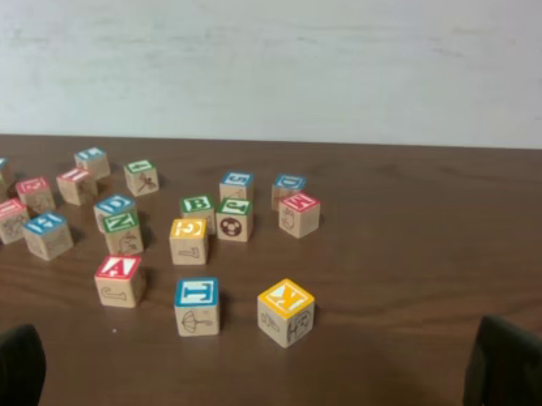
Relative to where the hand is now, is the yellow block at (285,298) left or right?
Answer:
Right
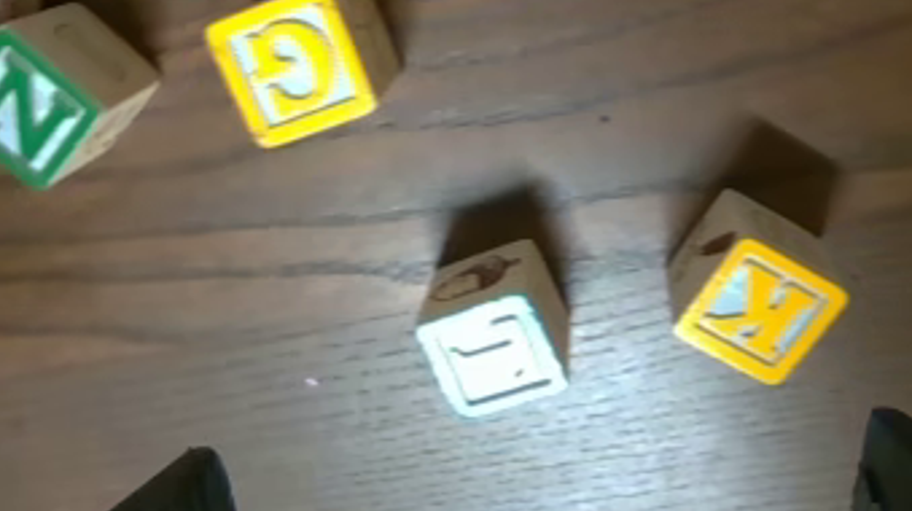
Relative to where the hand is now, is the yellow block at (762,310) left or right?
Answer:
Right
